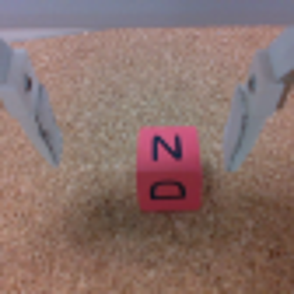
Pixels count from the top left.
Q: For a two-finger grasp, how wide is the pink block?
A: 0.033 metres
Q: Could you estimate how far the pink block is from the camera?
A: 0.195 metres
